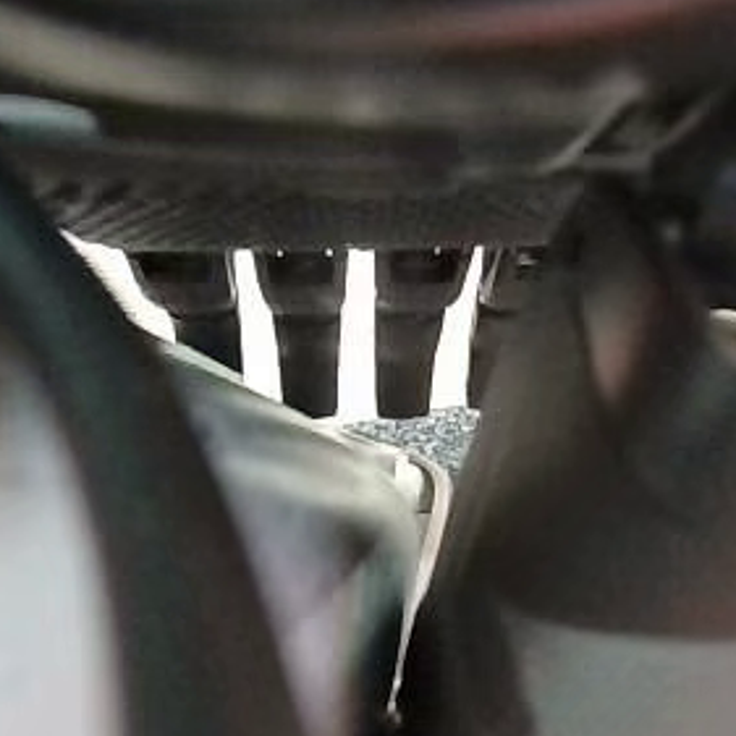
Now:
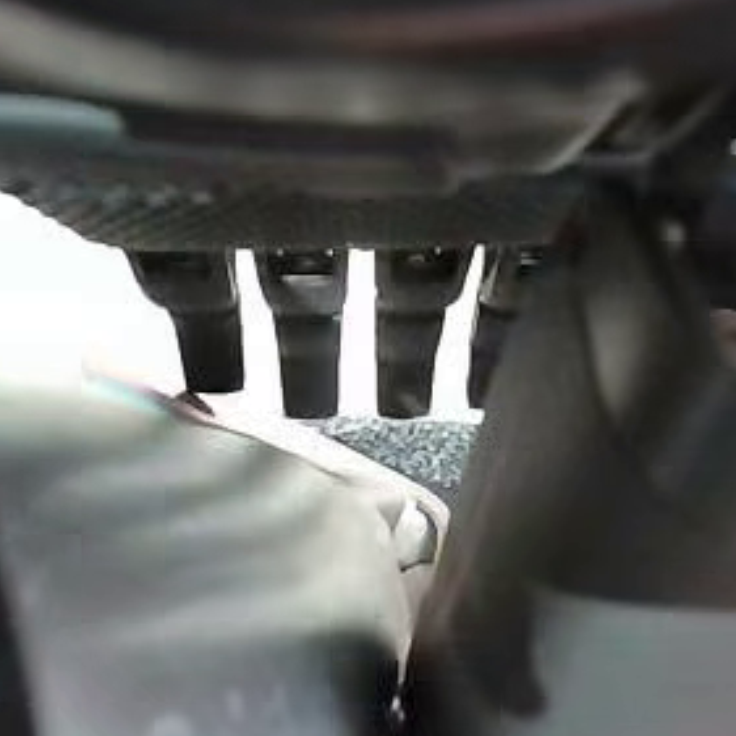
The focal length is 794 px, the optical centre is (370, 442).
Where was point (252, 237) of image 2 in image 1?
on the gripper
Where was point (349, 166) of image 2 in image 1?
on the gripper
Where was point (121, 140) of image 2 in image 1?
on the gripper
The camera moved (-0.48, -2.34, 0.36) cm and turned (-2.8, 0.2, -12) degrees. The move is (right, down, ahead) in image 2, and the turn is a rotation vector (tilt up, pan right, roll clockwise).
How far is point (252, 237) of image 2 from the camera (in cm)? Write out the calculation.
Same point in image 1: it moves with the camera, so can't triangulate
Depth by eye ≈ 8.7 cm
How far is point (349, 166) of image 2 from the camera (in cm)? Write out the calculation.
Same point in image 1: it moves with the camera, so can't triangulate
Depth by eye ≈ 6.2 cm
